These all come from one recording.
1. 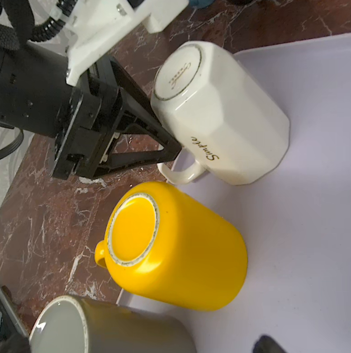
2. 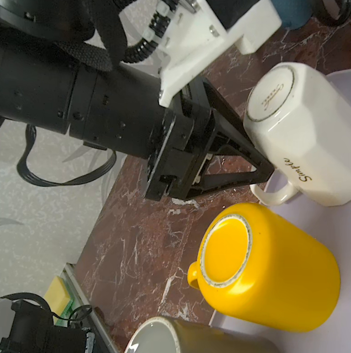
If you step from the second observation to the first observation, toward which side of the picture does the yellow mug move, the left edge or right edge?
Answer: left edge
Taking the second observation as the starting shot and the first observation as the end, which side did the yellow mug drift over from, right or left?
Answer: right
